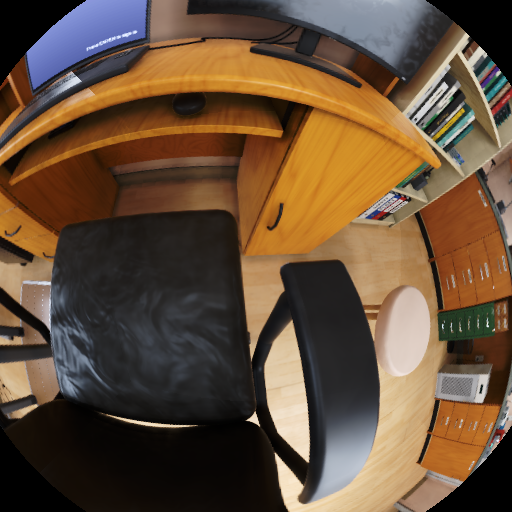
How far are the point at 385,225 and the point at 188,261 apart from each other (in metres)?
1.449

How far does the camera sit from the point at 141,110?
23.6 centimetres

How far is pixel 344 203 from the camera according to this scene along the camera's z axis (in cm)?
47.1

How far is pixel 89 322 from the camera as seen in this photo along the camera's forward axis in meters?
0.239

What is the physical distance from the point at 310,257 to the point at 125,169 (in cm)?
113.9

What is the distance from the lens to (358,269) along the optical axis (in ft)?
3.289

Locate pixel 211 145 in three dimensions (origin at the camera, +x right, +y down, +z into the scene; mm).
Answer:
(-198, -491, 706)

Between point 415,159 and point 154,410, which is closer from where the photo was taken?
point 154,410

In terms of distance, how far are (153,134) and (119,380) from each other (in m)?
0.444

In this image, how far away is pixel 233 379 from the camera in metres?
0.270

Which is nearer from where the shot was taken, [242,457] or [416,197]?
[242,457]

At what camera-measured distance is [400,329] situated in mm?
438

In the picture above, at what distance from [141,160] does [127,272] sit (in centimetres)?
70.4

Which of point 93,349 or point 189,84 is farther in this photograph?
point 93,349

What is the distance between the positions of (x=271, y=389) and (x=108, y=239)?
86.8 centimetres

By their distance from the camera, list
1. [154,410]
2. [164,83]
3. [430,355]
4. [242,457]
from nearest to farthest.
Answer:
[164,83] < [242,457] < [154,410] < [430,355]

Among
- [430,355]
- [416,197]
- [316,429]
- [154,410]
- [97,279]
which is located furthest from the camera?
[430,355]

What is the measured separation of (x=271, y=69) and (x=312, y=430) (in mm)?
388

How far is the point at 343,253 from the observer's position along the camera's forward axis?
1012 millimetres

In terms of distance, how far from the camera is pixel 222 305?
1.010 feet

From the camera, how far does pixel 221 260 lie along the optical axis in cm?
33.2

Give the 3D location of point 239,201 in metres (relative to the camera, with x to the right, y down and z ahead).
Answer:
(-0.085, -0.282, 0.927)

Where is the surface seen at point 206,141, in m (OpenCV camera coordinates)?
(-0.215, -0.498, 0.679)
